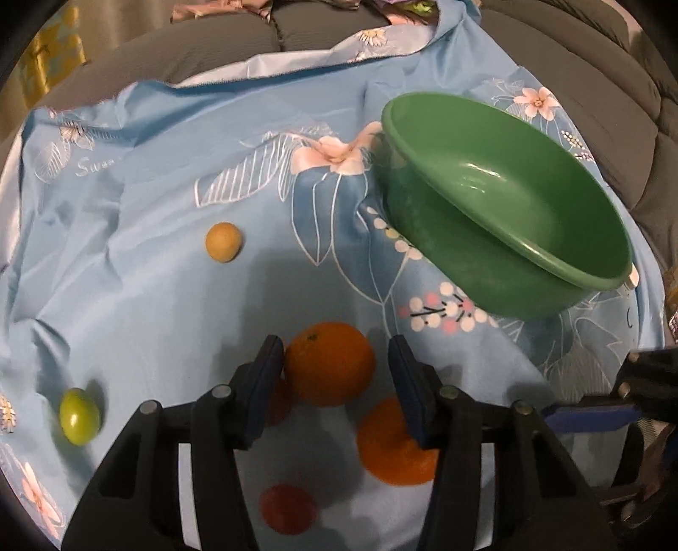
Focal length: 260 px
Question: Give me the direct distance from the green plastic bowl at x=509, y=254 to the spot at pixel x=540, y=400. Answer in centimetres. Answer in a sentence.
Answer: Taking depth into account, the green plastic bowl at x=509, y=254 and the spot at pixel x=540, y=400 are 8.1 cm apart.

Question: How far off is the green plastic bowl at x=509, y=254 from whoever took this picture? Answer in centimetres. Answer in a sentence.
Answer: Looking through the camera, the green plastic bowl at x=509, y=254 is about 9.3 cm away.

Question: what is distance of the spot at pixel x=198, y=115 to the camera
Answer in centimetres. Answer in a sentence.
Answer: From the lens, the spot at pixel x=198, y=115 is about 31.5 cm away.

